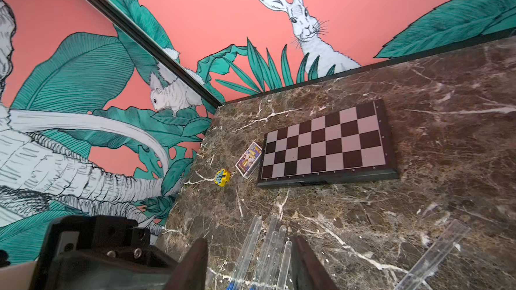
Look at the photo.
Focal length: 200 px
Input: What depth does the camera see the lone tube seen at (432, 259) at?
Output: The lone tube seen at (432, 259) sits about 255 mm away.
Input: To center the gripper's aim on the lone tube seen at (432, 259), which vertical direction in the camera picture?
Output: Go down to aim at the lone tube seen at (432, 259).
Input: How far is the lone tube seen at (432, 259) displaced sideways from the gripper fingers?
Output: 243 mm to the right, more or less.
